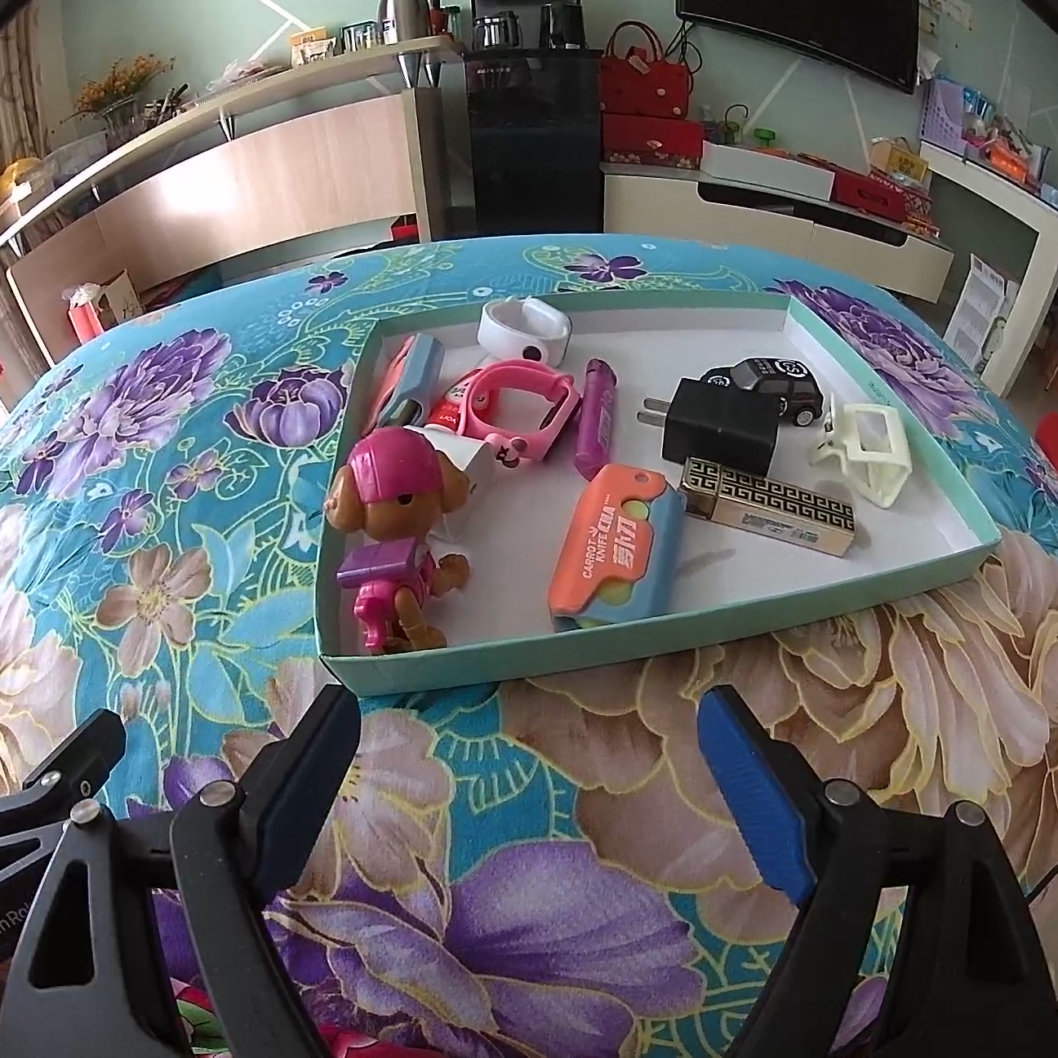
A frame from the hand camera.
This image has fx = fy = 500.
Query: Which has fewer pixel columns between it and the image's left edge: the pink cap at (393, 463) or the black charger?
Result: the pink cap
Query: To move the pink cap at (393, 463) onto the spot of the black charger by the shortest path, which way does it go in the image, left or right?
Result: right
